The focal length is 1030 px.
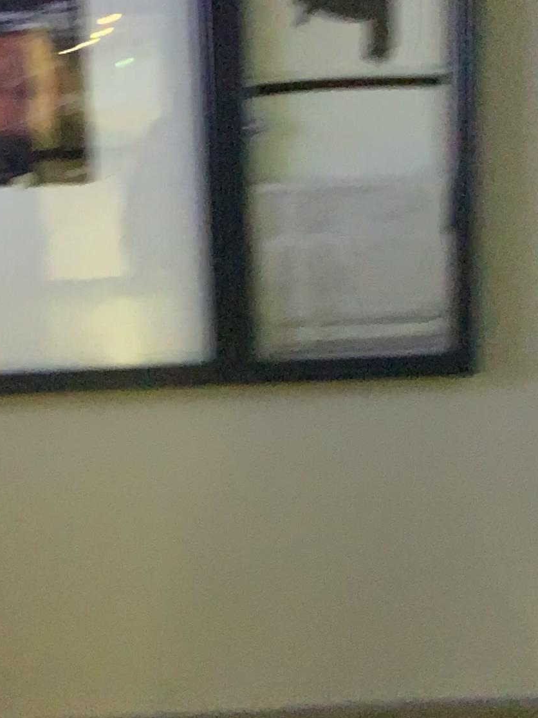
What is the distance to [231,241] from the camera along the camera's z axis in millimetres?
2166

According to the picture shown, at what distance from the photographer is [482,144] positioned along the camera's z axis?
7.12ft

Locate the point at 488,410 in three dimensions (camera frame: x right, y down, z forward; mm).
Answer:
(493, 114, 2334)

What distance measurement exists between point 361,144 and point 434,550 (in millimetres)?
948

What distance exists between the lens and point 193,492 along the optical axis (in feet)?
7.79

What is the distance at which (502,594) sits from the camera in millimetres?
2449

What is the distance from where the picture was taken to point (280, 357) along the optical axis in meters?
2.27

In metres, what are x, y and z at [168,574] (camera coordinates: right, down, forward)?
(-0.23, 0.49, 2.43)

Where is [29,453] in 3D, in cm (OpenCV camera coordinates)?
(-54, 21, 235)

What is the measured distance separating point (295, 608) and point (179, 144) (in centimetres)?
110

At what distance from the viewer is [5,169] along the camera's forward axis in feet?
7.12

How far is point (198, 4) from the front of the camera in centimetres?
208

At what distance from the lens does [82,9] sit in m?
2.08

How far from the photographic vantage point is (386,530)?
240 cm
